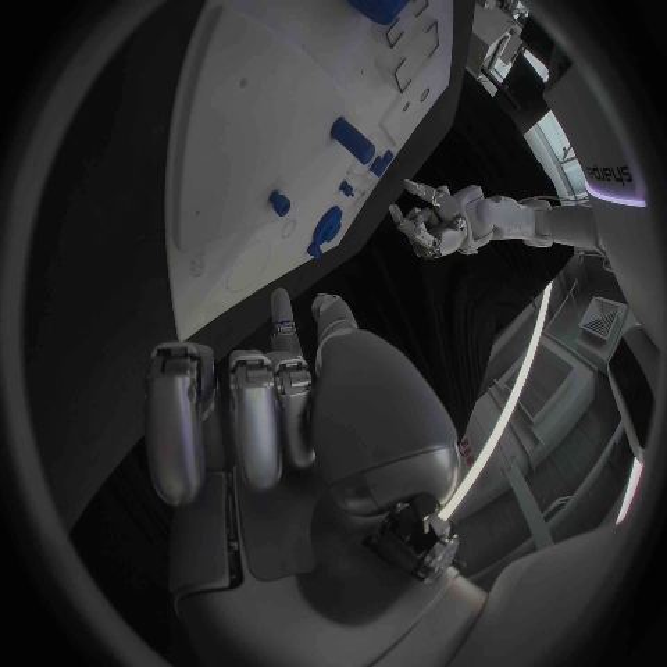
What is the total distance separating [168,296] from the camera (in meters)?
0.127

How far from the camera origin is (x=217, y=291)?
174 mm

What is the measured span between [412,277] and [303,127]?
39.35 inches

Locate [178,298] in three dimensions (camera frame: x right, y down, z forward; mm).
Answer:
(-131, -25, 132)

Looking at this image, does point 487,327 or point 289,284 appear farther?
point 487,327

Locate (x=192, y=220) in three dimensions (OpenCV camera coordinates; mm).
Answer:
(-79, -53, 85)

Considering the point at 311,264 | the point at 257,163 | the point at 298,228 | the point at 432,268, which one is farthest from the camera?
the point at 432,268

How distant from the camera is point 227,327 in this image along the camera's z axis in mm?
258

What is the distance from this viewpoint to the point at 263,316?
0.365 metres

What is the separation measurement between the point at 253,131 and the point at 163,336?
0.563ft

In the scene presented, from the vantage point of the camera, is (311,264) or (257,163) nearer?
(257,163)

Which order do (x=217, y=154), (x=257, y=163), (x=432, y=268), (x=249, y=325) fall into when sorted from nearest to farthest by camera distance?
(x=217, y=154)
(x=257, y=163)
(x=249, y=325)
(x=432, y=268)

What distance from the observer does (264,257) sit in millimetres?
214

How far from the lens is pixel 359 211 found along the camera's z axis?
0.407 meters

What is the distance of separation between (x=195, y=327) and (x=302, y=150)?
17.6 cm

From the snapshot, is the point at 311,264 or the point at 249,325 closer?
the point at 249,325

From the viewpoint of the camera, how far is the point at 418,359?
3.224ft

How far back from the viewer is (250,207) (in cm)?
12.1

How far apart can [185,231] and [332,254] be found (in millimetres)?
438

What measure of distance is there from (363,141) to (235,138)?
0.098 m

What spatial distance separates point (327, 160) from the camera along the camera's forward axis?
6.02 inches

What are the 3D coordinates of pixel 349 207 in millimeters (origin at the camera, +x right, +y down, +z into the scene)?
(41, -195, 332)
